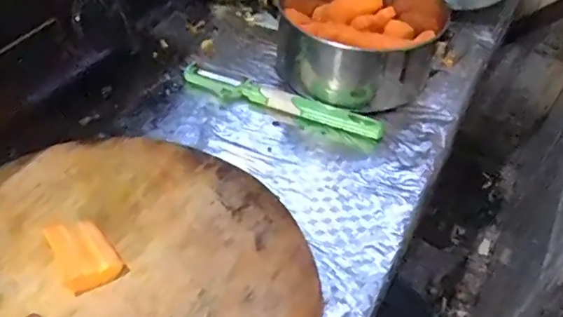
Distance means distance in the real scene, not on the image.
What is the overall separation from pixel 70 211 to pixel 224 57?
217 millimetres

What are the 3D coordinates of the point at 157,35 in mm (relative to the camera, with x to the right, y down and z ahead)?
(-113, -113, 484)

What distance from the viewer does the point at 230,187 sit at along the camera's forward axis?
13.62 inches

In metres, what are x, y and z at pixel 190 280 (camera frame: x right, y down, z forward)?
(-0.051, 0.069, 0.299)

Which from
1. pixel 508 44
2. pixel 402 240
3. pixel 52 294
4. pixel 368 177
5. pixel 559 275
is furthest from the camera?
pixel 508 44

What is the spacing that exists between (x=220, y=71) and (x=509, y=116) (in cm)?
89.6

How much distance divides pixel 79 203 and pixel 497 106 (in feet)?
3.451

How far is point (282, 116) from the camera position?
0.430 meters

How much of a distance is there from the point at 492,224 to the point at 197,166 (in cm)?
91.7

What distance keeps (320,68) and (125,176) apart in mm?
192

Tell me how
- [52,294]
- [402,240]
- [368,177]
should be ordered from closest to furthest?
[52,294] < [402,240] < [368,177]

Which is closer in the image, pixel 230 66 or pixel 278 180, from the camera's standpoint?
pixel 278 180

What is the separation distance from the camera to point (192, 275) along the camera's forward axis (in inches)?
11.87

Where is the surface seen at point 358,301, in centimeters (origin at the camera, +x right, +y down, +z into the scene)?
(4.7, 8.8, 32.4)

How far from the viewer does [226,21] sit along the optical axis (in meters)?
0.527

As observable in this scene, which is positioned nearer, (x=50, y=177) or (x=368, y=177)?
(x=50, y=177)

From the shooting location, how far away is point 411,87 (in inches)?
18.42

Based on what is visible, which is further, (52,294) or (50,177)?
(50,177)

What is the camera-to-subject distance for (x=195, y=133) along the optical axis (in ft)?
1.352

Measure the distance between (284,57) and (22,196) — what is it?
24.1 centimetres

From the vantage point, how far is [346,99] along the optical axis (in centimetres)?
44.3

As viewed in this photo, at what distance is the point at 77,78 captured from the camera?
1.392ft

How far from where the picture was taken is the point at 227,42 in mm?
500
